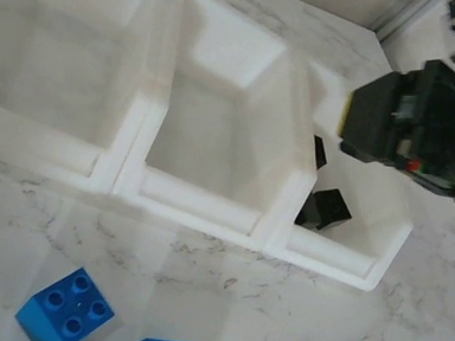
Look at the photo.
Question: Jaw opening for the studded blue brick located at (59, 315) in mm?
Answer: approximately 31mm

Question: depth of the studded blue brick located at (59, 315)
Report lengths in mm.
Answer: approximately 231mm

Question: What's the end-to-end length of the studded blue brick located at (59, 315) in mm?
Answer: approximately 46mm

